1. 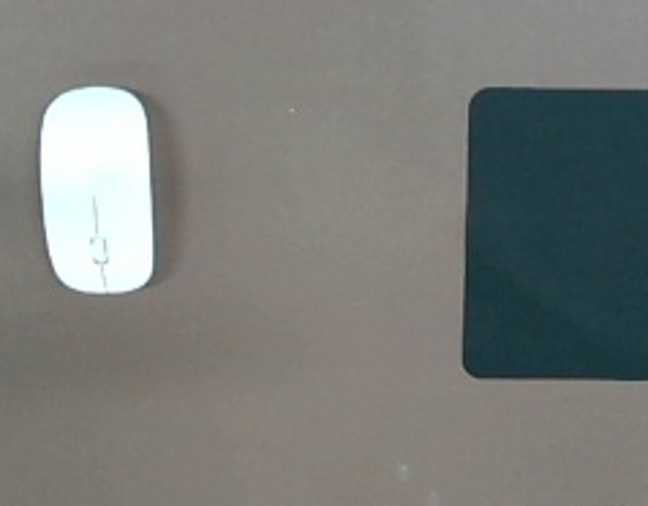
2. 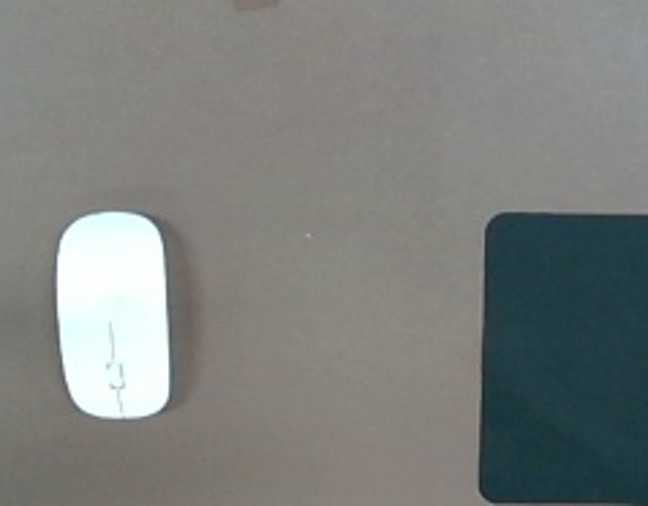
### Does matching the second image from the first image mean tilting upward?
yes

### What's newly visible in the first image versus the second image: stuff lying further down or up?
down

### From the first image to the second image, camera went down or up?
up

